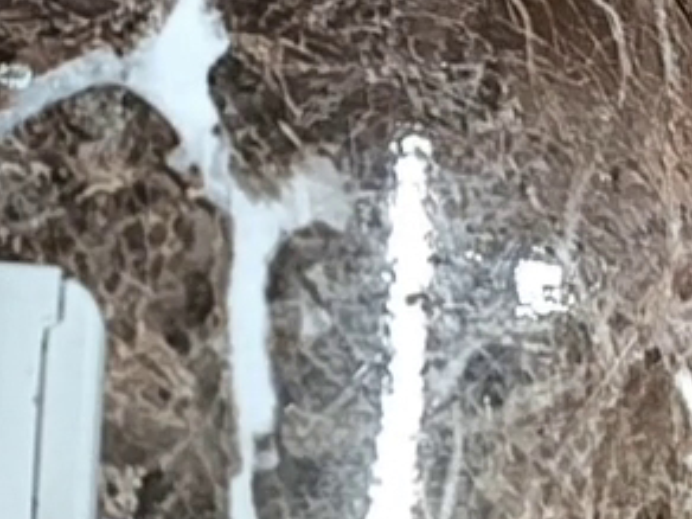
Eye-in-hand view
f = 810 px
**Question:** Could you check which is nearer to the camera, the spot at pixel (5, 297) or the spot at pixel (686, 202)?
**Answer:** the spot at pixel (5, 297)

**Question:** Tell me the distance from the viewpoint to the spot at pixel (261, 204).
**Answer:** around 11.0 cm

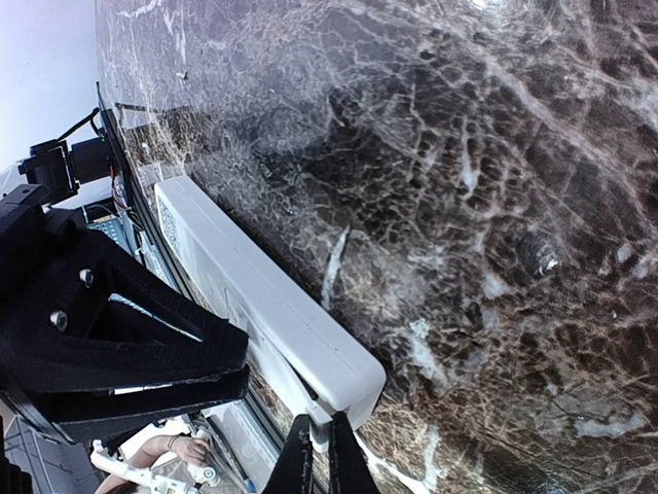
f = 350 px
**Question:** Could you check which is nearer to the camera, the spot at pixel (169, 404) or the spot at pixel (537, 216)?
**Answer:** the spot at pixel (537, 216)

**Question:** Tell me the distance from the viewpoint to the spot at pixel (335, 450).
**Answer:** around 7.2 cm

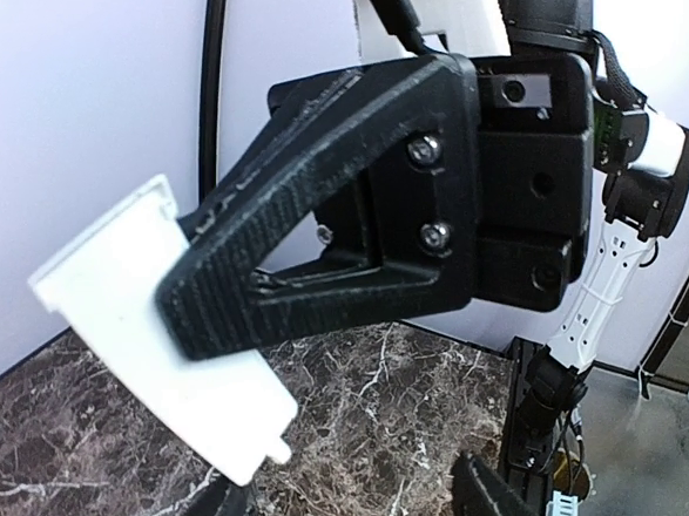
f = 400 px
**Question:** Could you check which is nearer to the camera, the spot at pixel (583, 495) or the spot at pixel (599, 94)?
**Answer:** the spot at pixel (599, 94)

**Question:** Tell me the distance from the viewpoint to the spot at pixel (520, 252).
**Answer:** around 9.7 cm

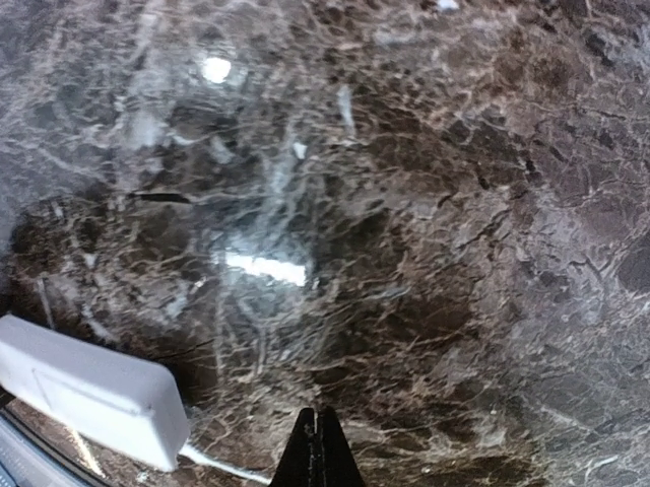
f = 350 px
**Question:** Tell me the distance from the viewpoint to the spot at pixel (119, 399).
**Answer:** around 8.6 cm

